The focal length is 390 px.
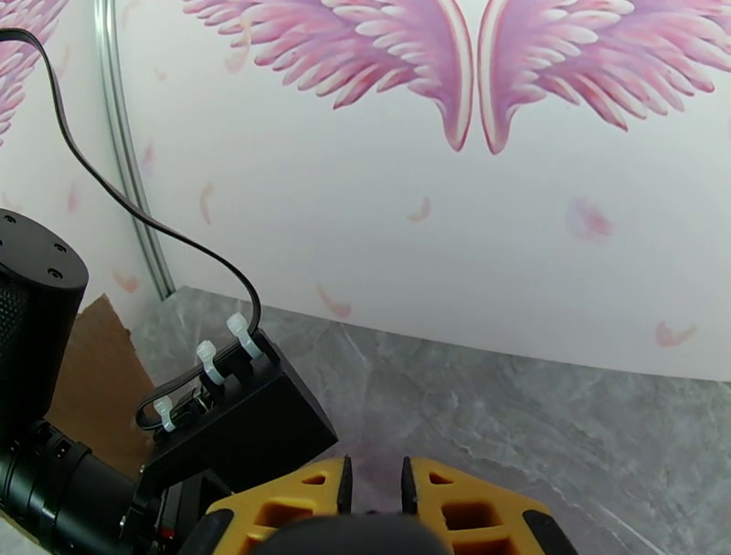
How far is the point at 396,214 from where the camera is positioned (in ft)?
1.496

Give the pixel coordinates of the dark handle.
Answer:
(365, 539)

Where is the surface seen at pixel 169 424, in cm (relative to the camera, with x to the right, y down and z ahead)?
(-6.8, 4.8, 10.6)

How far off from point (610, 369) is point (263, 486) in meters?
0.512

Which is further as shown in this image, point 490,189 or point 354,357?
point 354,357

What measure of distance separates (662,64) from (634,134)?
9.0 centimetres

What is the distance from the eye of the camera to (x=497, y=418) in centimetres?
40.6

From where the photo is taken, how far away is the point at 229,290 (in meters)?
0.652

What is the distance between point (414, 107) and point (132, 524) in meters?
0.416

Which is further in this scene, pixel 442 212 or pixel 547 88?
pixel 442 212

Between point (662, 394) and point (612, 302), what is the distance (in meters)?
0.161

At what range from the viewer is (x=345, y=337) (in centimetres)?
55.0

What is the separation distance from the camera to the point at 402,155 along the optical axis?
16.38 inches

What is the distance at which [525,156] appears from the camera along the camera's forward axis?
0.364 m

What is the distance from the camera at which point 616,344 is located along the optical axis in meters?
0.422

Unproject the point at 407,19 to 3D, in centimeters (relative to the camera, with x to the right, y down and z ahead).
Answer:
(3.3, -26.9, 33.0)

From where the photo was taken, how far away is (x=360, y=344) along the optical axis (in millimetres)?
536

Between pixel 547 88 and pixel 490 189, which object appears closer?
pixel 547 88
